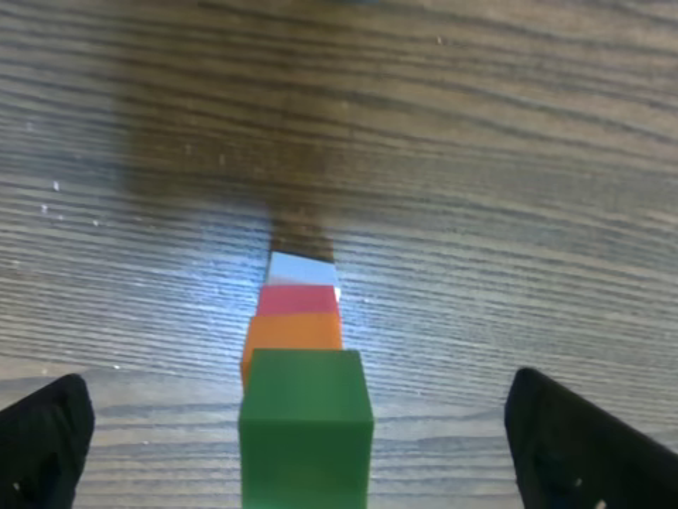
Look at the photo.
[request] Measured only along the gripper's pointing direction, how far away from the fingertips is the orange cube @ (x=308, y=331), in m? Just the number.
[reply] 0.03
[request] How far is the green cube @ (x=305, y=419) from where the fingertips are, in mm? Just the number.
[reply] 11
